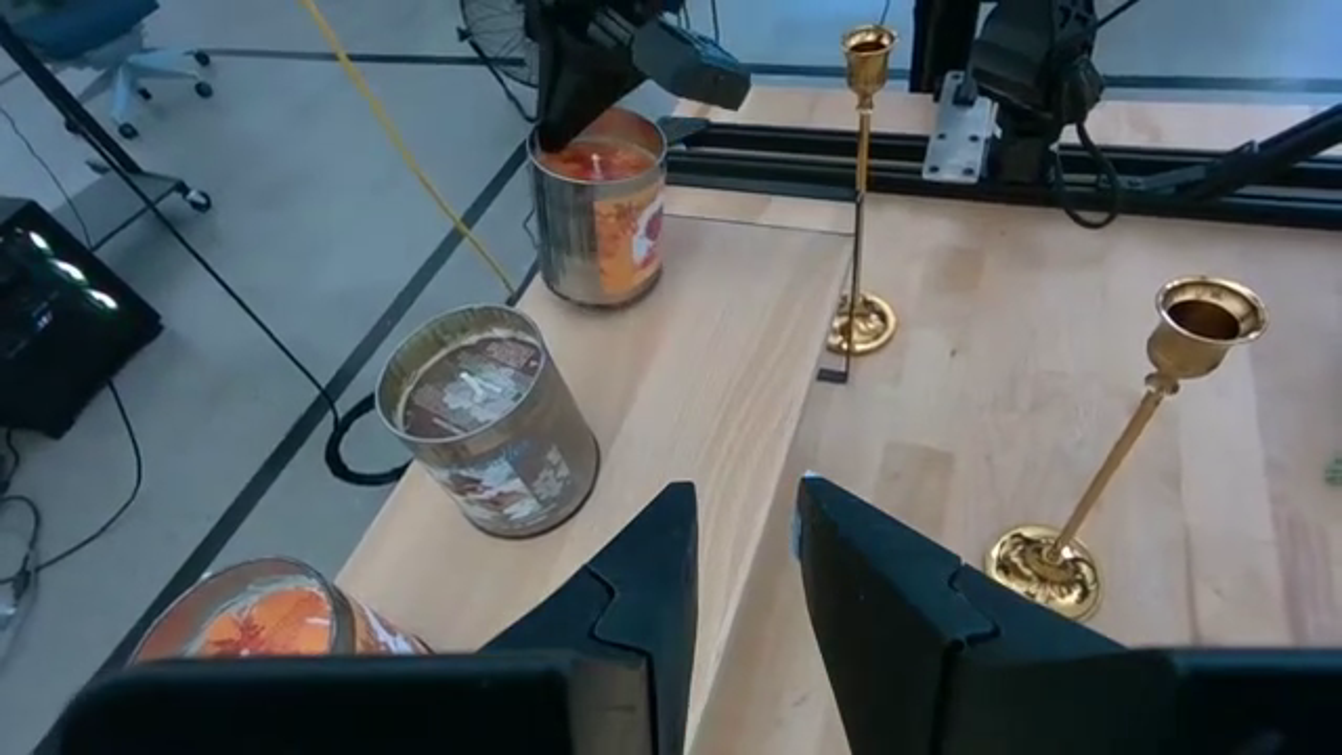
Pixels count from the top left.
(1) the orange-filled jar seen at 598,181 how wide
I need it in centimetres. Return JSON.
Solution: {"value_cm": 7.0}
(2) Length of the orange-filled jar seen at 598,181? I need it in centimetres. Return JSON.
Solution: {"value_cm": 10.6}
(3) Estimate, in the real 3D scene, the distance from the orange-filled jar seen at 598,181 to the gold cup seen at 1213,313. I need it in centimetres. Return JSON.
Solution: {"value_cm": 27.2}
